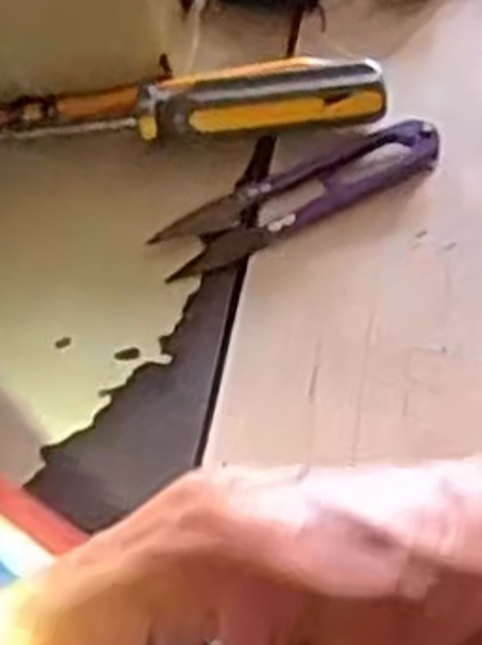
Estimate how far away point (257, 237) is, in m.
0.39
